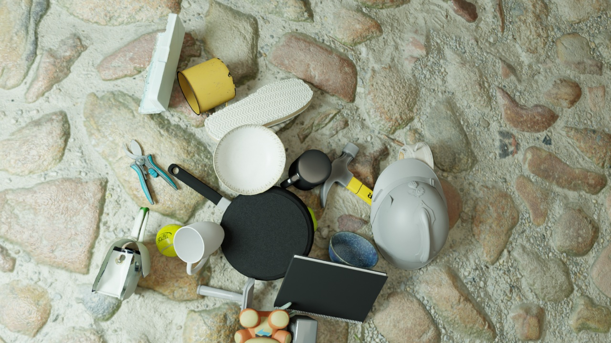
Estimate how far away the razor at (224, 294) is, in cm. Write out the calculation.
Edges: (196, 292), (254, 284)
True size across the view ≈ 12.0 cm
Apparent size = √((254 − 196)² + (292 − 284)²) = 59 px
Focal length ≈ 440 px
Depth = focal length × true size / apparent size = 440 × 12.0 / 59 = 89.5 cm
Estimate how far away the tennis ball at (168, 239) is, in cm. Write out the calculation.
Edges: (170, 224), (170, 257)
True size across the view ≈ 6.7 cm
Apparent size = 257 − 224 = 33 px
Depth = focal length × true size / apparent size = 440 × 6.7 / 33 = 89.3 cm
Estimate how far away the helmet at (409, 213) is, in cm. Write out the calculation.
Edges: (409, 158), (409, 269)
True size across the view ≈ 24.5 cm
Apparent size = 269 − 158 = 111 px
Depth = focal length × true size / apparent size = 440 × 24.5 / 111 = 97.1 cm
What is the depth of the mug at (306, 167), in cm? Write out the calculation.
Edges: (284, 188), (322, 151)
True size across the view ≈ 11.7 cm
Apparent size = √((322 − 284)² + (188 − 151)²) = 53 px
Depth = focal length × true size / apparent size = 440 × 11.7 / 53 = 97.1 cm
